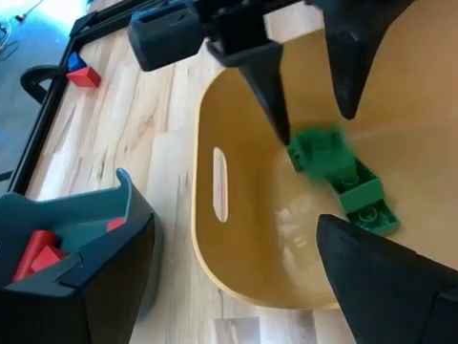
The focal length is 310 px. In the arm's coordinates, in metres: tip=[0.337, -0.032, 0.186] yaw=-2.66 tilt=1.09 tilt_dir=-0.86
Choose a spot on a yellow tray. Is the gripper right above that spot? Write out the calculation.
Yellow tray: pixel (429, 132)
Where the gripper would land: (292, 301)
Gap right in the picture ≈ 0.134 m
Gap up in the picture ≈ 0.147 m
Picture right, in the arm's axes = (cos(yaw), sin(yaw)) = (cos(-2.66), sin(-2.66)) = (-0.886, -0.463)
Picture up, in the arm's axes = (-sin(yaw), cos(yaw)) = (0.463, -0.886)
Move = gap right × picture right + gap up × picture up = 0.134 × (-0.886, -0.463) + 0.147 × (0.463, -0.886) = (-0.051, -0.192) m
Target = tip + move = (0.337, -0.032) + (-0.051, -0.192) = (0.286, -0.224) m
Length of the move = √((-0.051)² + (-0.192)²) = 0.199 m
Lined up (within 0.02 m)? 0.199 ≥ 0.02, so no
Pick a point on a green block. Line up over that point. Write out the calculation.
Green block: pixel (357, 185)
Where the gripper would land: (292, 301)
Gap right in the picture ≈ 0.058 m
Gap up in the picture ≈ 0.092 m
Picture right, in the arm's axes = (cos(yaw), sin(yaw)) = (cos(-2.66), sin(-2.66)) = (-0.886, -0.463)
Picture up, in the arm's axes = (-sin(yaw), cos(yaw)) = (0.463, -0.886)
Move = gap right × picture right + gap up × picture up = 0.058 × (-0.886, -0.463) + 0.092 × (0.463, -0.886) = (-0.009, -0.108) m
Target = tip + move = (0.337, -0.032) + (-0.009, -0.108) = (0.328, -0.140) m
Length of the move = √((-0.009)² + (-0.108)²) = 0.108 m
Lined up before the move (within 0.02 m)? 0.108 ≥ 0.02, so no
